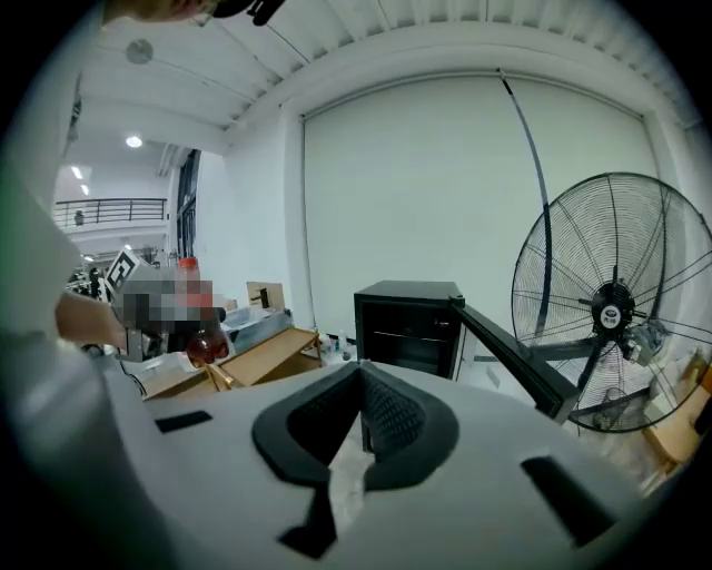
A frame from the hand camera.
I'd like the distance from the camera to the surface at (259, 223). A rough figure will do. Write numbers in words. fifty-five inches
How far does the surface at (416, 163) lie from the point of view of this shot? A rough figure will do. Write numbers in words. thirty-eight inches
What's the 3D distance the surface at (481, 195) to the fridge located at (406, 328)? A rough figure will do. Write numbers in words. thirty-seven inches
